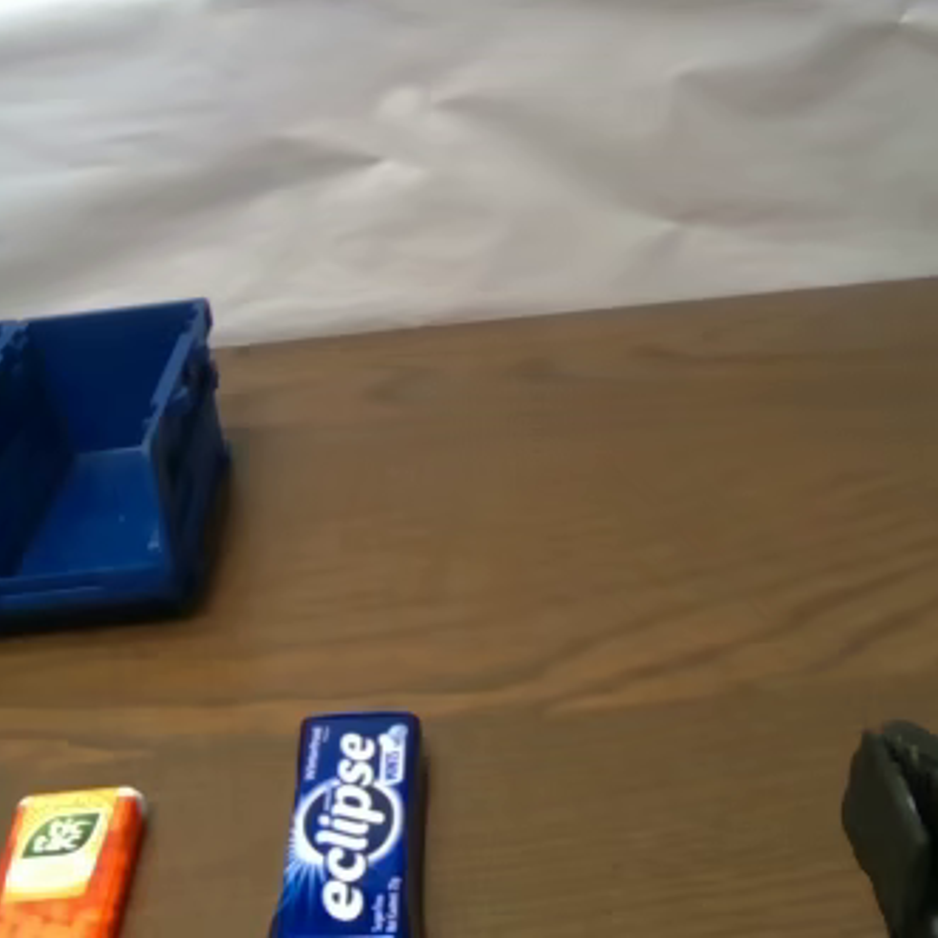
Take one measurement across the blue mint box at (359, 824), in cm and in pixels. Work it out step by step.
True size ≈ 3.7 cm
Edges: (290, 823), (420, 826)
Size in pixels = sqrt((420 - 290)^2 + (826 - 823)^2) = 130 px
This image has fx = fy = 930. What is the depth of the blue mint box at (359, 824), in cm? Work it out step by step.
Depth = focal length * true size / size in pixels = 930 * 3.7 / 130 = 26.5 cm
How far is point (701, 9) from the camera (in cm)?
53.5
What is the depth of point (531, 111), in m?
0.557
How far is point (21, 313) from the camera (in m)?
0.601
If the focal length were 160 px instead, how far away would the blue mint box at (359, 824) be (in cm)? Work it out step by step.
Depth = focal length * true size / size in pixels = 160 * 3.7 / 130 = 4.6 cm
